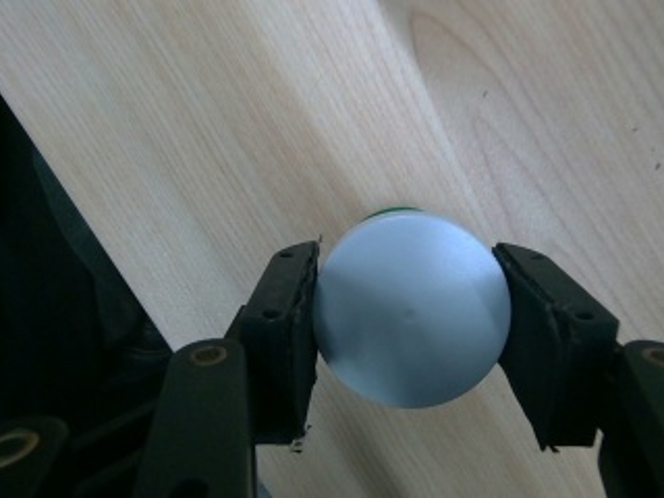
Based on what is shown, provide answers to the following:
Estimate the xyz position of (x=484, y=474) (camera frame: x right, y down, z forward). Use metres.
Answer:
(0.055, 0.081, 0.157)

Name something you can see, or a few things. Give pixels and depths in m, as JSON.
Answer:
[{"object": "round-topped container", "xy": [409, 310], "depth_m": 0.084}]

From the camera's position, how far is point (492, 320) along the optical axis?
85mm

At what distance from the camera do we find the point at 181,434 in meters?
0.055

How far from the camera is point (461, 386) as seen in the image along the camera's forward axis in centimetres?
8.5

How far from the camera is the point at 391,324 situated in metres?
0.085

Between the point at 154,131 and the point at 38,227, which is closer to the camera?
the point at 154,131

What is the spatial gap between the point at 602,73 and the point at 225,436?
0.151m

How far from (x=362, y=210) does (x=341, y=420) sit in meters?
0.075

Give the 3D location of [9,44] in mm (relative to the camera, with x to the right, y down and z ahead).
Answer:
(-109, -69, 161)

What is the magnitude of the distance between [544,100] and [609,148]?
0.026m

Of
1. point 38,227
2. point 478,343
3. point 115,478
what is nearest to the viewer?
point 115,478

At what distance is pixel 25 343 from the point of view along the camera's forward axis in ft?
0.772

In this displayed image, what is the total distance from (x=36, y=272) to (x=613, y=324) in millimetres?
252

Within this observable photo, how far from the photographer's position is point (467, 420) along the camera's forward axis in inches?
6.14

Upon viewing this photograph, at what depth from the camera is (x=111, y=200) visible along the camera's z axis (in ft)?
0.535

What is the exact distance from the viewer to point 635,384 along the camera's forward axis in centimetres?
5.9

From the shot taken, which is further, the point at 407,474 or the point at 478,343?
the point at 407,474
